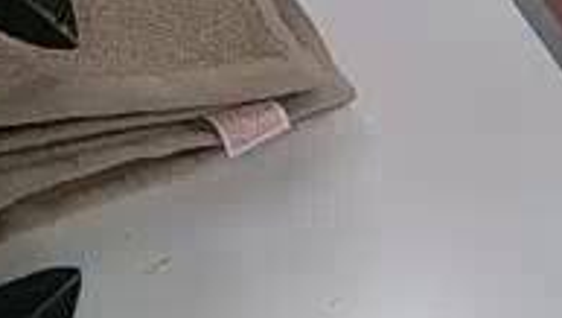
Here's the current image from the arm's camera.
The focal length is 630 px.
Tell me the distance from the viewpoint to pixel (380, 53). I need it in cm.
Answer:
Around 30.5 cm.
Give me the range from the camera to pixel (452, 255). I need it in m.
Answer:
Roughly 0.268 m from the viewpoint.
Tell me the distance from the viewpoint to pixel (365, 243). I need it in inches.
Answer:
Pixel (365, 243) sits about 9.9 in away.
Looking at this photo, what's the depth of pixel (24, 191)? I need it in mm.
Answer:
199 mm or so.
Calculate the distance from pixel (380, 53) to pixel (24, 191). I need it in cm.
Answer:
Approximately 17.7 cm.
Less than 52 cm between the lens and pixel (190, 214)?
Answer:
yep
